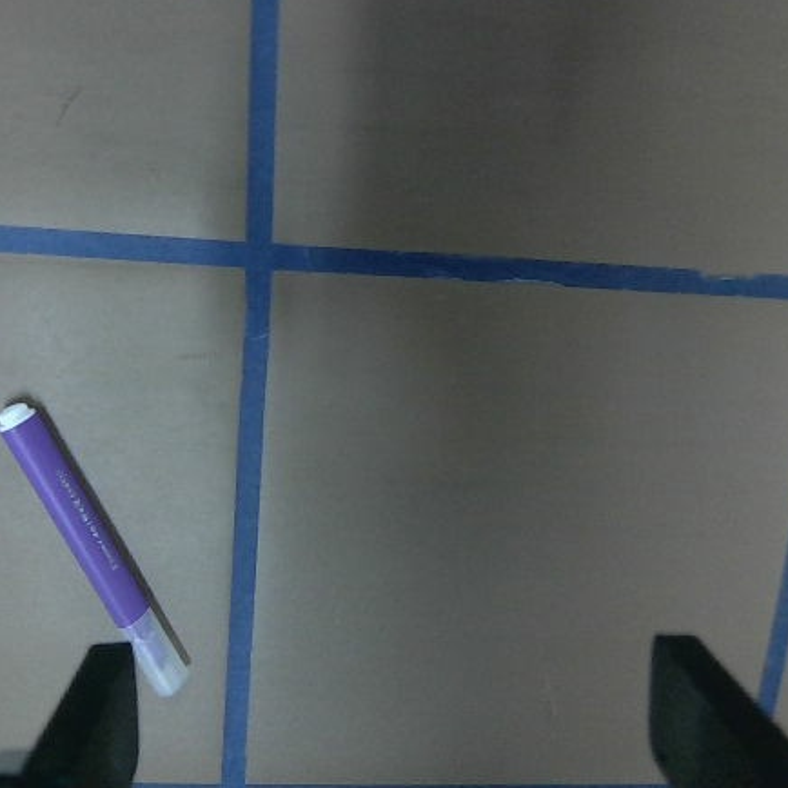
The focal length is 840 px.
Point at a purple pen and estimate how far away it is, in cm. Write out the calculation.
Location: (24, 433)
Opposite edges: (10, 405), (179, 687)
Size in the image = sqrt((179 - 10)^2 + (687 - 405)^2) = 329 px
Physical size ≈ 13.6 cm
Depth = focal length * physical size / size in the image = 840 * 13.6 / 329 = 34.7 cm
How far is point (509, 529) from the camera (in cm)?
35.3
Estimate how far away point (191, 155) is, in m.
0.308
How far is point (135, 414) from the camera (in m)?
0.329
